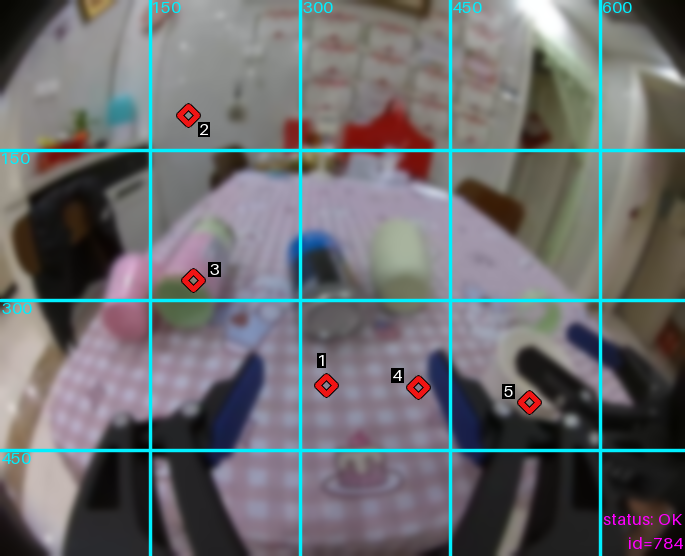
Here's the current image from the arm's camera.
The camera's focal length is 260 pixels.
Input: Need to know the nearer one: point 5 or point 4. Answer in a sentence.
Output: Comparing how far point 5 and point 4 are from the camera, the nearer is point 5.
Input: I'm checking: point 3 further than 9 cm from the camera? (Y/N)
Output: Y.
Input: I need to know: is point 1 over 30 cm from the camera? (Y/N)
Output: N.
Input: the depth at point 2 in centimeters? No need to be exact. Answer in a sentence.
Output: The depth of point 2 is 98 cm.
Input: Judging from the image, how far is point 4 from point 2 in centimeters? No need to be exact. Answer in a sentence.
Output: From point 4 to point 2 it is 151 cm.
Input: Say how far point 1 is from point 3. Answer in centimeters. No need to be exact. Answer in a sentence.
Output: The distance of point 1 from point 3 is about 14 cm.
